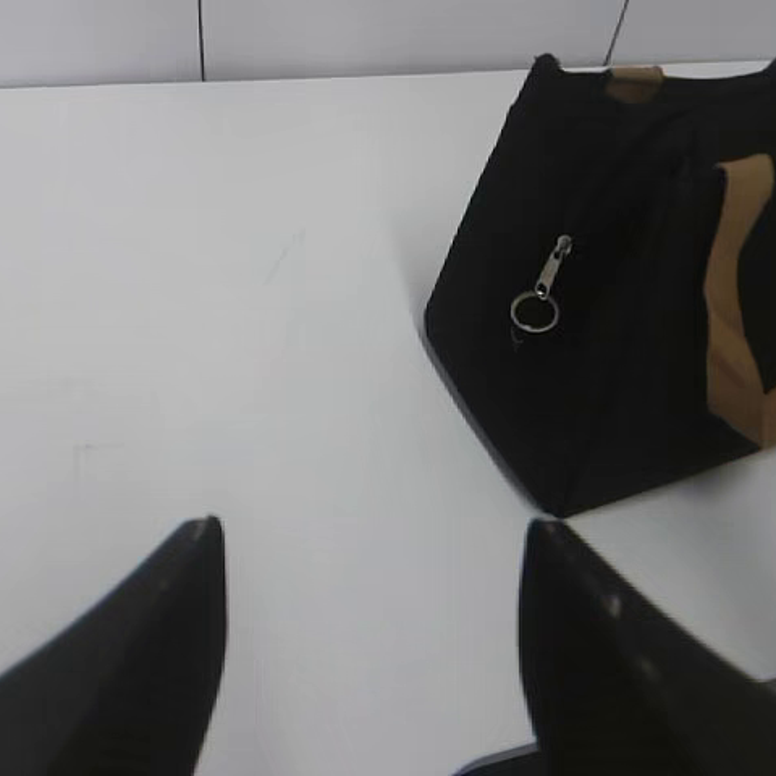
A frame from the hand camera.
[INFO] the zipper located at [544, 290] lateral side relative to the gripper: Right.
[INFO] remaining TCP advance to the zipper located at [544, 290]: 9 in.
